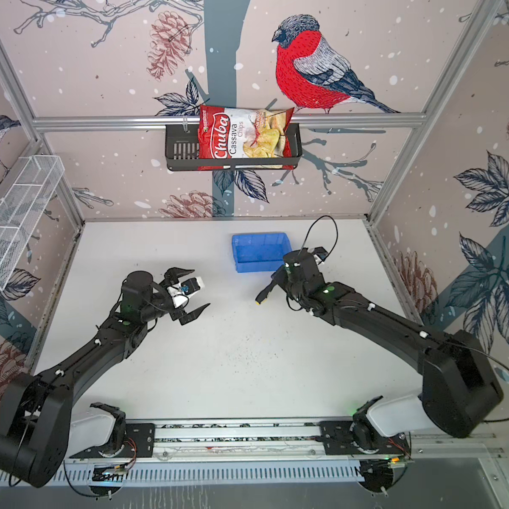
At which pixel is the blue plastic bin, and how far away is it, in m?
(253, 253), 1.110 m
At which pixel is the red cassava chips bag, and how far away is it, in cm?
(225, 132), 89.1 cm
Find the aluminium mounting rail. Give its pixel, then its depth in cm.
(177, 440), 75.9 cm
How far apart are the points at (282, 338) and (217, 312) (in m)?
0.212
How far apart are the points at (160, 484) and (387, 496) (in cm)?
50.3
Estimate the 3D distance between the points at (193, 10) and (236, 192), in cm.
59.2
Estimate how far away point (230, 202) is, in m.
1.227
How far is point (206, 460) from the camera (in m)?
0.725
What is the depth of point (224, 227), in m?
1.258
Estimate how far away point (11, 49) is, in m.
0.800
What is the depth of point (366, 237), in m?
1.185
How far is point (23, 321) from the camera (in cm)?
92.5
